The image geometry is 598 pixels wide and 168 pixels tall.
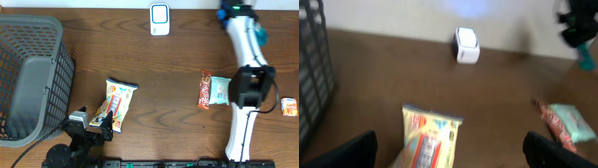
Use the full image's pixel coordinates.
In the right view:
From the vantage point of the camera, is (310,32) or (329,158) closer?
(329,158)

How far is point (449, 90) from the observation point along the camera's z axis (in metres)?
0.47

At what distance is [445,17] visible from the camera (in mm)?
626

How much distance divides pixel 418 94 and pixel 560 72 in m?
0.72

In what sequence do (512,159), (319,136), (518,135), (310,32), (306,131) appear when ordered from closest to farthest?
(310,32) < (306,131) < (319,136) < (512,159) < (518,135)

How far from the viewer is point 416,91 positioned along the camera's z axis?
17.07 inches

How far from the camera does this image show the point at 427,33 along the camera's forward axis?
0.66m

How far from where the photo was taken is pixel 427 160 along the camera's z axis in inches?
10.35

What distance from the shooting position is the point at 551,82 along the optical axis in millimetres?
659

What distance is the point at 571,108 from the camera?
500 mm

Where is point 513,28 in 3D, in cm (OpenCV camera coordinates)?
(30.8, -26.4, 71.9)

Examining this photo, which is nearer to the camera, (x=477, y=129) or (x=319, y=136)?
(x=319, y=136)

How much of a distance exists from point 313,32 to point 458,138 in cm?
32.7

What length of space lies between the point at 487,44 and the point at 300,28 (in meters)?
0.68

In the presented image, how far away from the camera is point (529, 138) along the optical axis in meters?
0.09

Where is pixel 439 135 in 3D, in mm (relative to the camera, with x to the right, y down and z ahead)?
(-17, 97, 291)

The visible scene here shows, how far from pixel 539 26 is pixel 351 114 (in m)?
0.84
